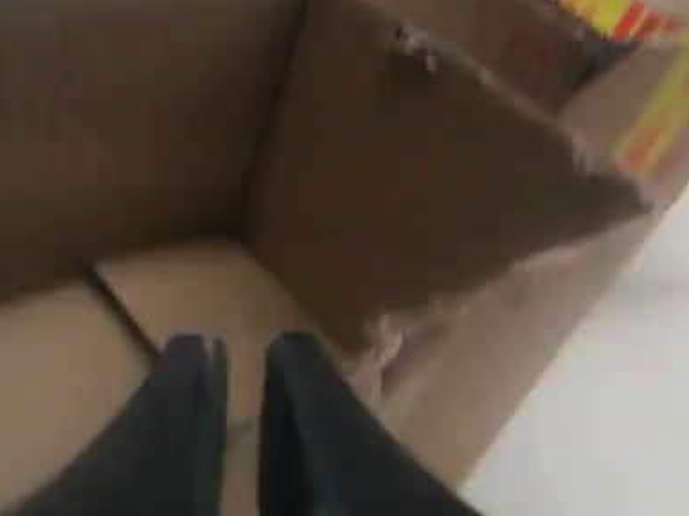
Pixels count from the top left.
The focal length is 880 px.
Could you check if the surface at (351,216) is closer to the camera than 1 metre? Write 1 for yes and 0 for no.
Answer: 1
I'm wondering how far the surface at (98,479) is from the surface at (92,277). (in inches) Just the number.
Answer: 16.1
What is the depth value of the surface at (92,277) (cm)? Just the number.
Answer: 46.8
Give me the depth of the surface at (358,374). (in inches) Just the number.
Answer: 8.9
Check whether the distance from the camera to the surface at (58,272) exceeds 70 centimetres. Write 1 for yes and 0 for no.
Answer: 0
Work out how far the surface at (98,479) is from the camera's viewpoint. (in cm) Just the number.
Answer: 7.7
